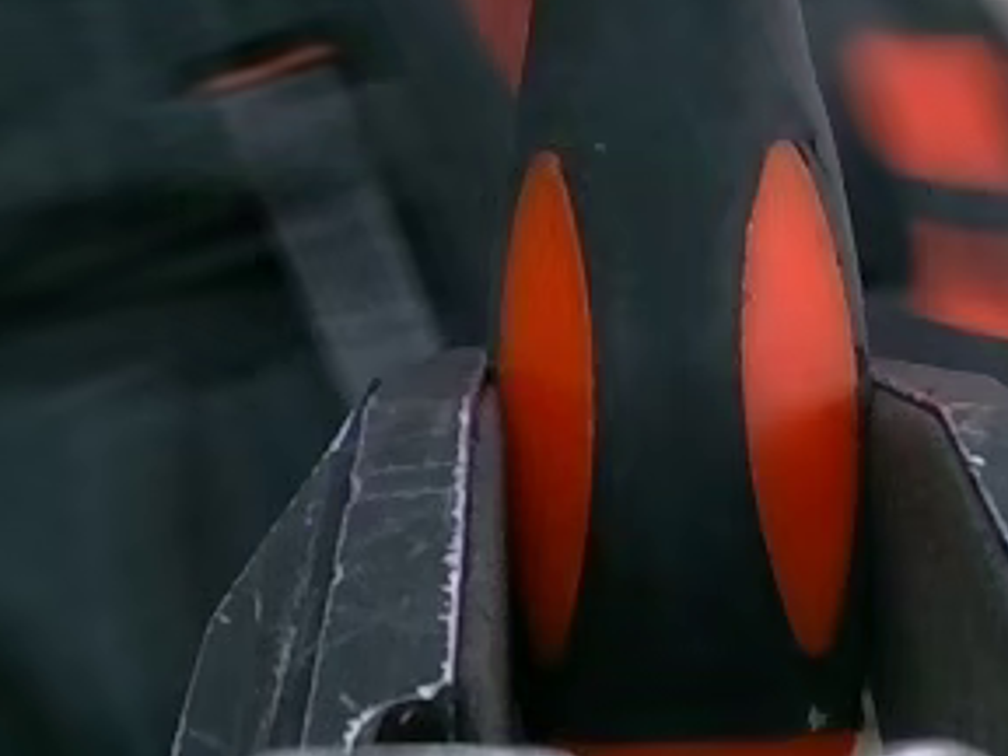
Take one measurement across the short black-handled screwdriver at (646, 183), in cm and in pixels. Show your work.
Physical size ≈ 2.2 cm
Endpoints: (514, 184), (836, 182)
Apparent size = √((836 - 514)² + (184 - 182)²) = 322 px
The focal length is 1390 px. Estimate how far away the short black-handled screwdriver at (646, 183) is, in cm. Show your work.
Distance from the camera = focal length · physical size / apparent size = 1390 · 2.2 / 322 = 9.5 cm
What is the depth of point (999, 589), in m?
0.069
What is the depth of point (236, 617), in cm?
6.9
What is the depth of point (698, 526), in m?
0.086
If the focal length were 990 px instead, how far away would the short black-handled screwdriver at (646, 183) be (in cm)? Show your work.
Distance from the camera = focal length · physical size / apparent size = 990 · 2.2 / 322 = 6.8 cm
